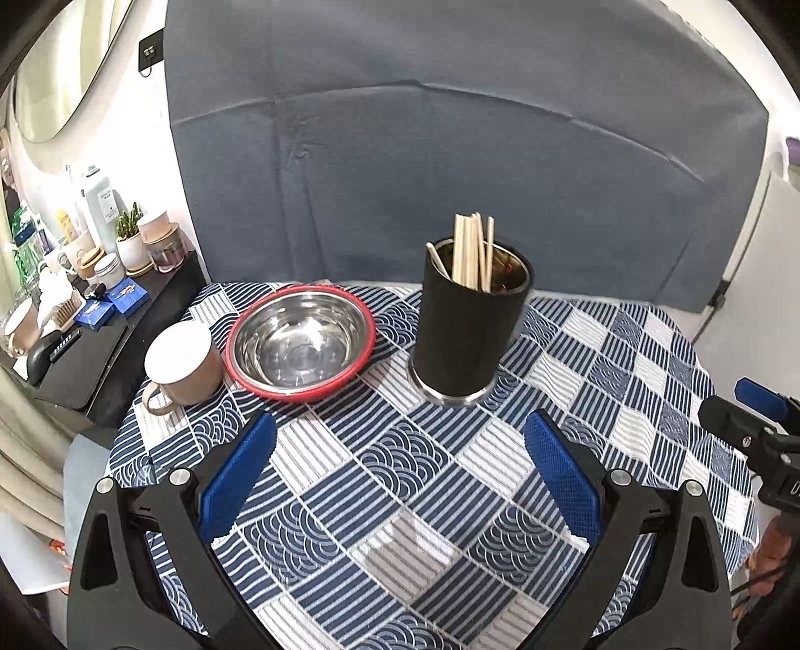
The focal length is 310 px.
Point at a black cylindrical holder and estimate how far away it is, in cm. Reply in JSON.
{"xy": [468, 330], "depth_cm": 28.4}
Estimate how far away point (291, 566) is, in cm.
20.9
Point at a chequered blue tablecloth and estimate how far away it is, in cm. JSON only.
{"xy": [400, 500], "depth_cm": 27.1}
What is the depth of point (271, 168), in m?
0.372
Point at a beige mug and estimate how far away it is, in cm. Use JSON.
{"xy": [182, 363], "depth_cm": 28.9}
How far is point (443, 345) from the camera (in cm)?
30.8
